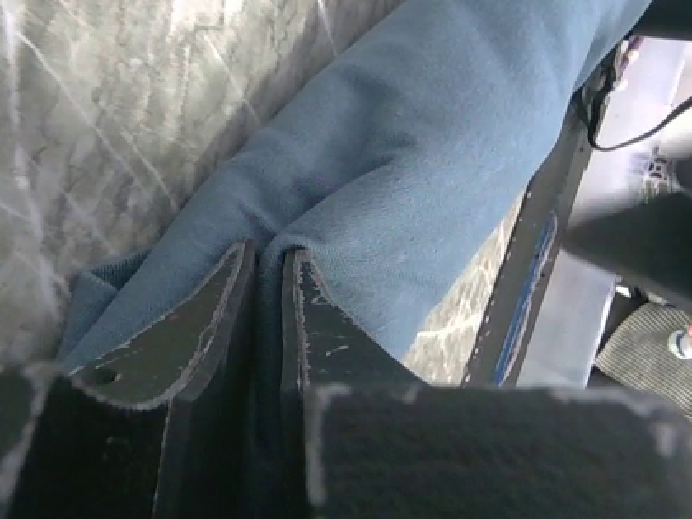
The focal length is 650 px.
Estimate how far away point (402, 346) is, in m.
0.165
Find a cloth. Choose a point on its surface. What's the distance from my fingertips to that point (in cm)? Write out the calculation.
Where the fingertips would meet: pixel (270, 260), depth ≈ 14.9 cm
Cloth: pixel (394, 162), depth ≈ 15.5 cm
Forward = object depth − fingertip depth = 15.5 − 14.9 = 0.6 cm
Right of the fingertips ≈ 2.9 cm
Down from the fingertips ≈ -2.3 cm
Distance = √(forward² + right² + down²) = √(0.6² + 2.9² + (-2.3)²) = 3.7 cm
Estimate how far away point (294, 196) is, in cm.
15.5
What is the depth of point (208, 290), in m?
0.112
